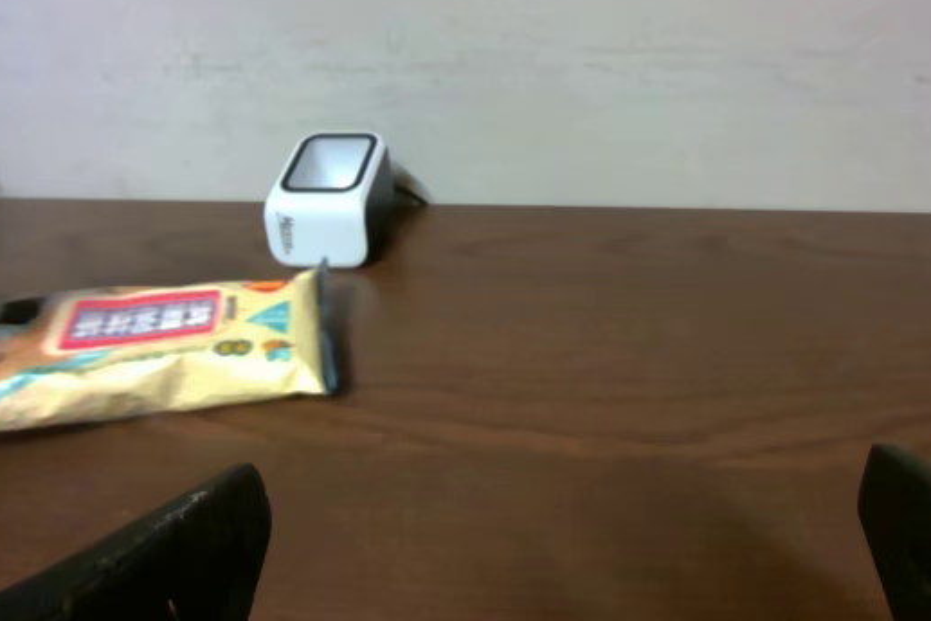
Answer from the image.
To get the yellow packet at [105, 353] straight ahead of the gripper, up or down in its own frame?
The gripper should go down.
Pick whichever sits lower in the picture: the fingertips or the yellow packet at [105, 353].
In the picture, the fingertips appear lower than the yellow packet at [105, 353].
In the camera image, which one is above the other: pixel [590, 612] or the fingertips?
The fingertips appear above pixel [590, 612] in the camera image.
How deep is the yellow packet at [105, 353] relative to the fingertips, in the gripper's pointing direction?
22.3 cm along the approach axis.
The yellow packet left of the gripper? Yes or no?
yes
